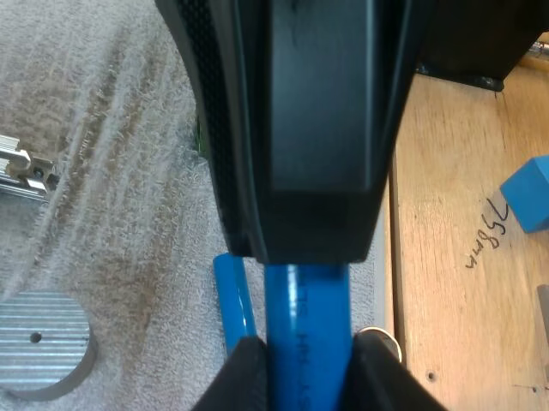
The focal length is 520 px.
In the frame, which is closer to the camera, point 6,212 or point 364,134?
point 364,134

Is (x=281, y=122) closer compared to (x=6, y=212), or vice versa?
(x=281, y=122)

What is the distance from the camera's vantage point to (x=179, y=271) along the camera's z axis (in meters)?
0.310

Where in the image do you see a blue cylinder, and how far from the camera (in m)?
(304, 342), 0.088 m

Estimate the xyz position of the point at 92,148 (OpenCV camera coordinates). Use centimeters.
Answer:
(-12.4, -4.2, 33.6)

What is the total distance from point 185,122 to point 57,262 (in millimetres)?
126

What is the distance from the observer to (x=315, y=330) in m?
0.088

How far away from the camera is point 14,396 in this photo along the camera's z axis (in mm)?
260

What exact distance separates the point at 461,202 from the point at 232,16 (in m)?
0.339

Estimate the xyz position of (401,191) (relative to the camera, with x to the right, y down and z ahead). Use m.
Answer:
(0.083, -0.017, 0.377)

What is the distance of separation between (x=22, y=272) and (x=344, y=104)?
0.267 metres

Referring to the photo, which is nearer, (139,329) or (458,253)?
(139,329)

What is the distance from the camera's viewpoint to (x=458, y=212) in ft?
1.244

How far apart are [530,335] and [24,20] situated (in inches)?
16.15

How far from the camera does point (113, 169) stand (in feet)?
1.091

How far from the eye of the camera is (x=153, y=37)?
1.287 feet

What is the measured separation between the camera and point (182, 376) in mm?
282

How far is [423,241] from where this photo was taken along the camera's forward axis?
36.0 cm
